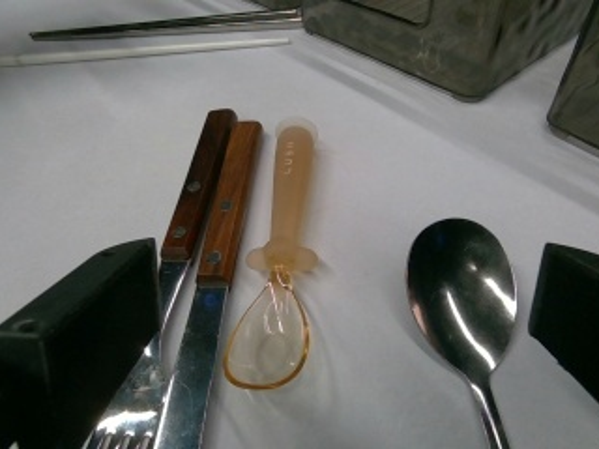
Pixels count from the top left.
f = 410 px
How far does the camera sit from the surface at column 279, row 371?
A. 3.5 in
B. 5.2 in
B
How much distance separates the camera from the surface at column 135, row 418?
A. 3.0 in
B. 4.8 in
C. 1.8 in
B
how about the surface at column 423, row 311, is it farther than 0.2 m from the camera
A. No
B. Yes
A
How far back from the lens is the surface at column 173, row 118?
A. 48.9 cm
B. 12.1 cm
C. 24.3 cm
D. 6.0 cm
C
